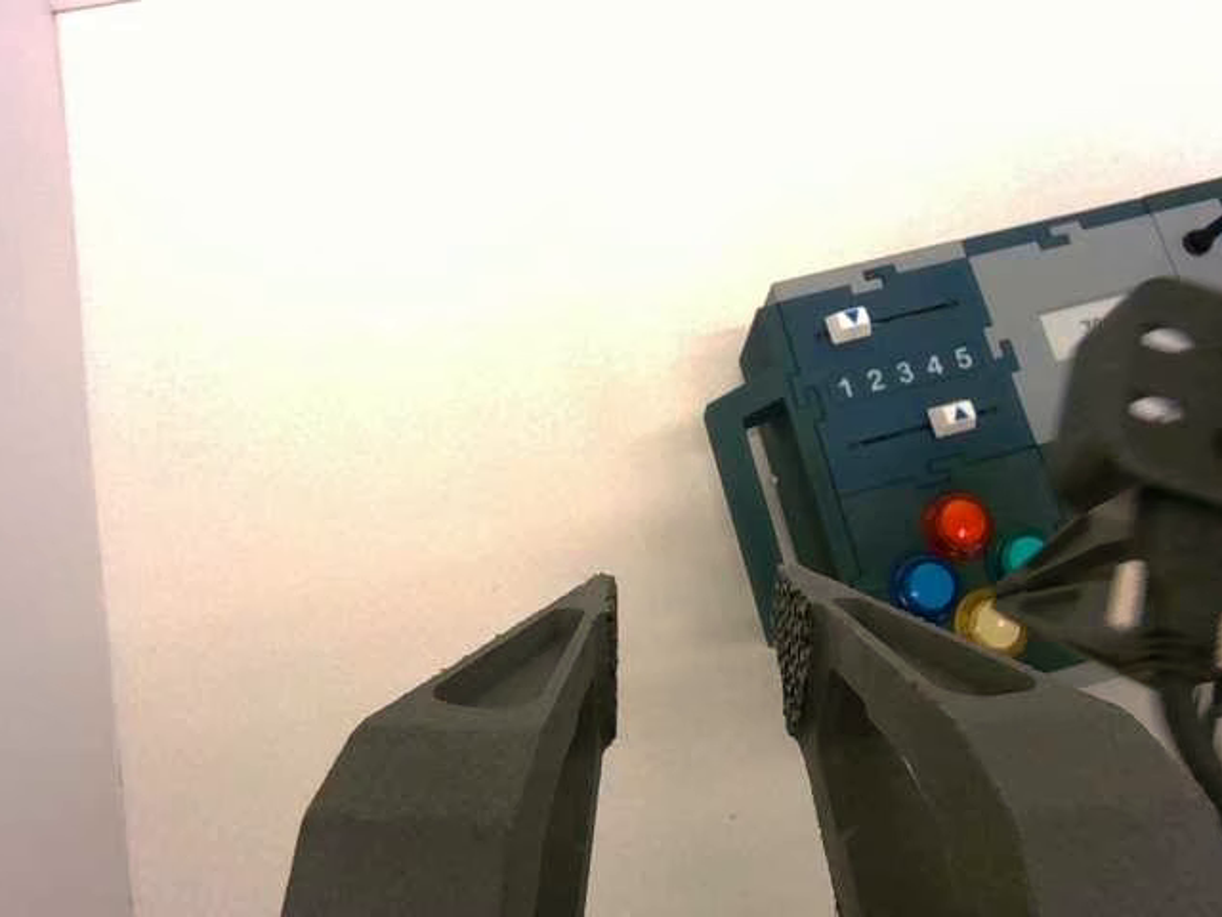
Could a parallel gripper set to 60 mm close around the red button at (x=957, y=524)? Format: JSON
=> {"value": true}
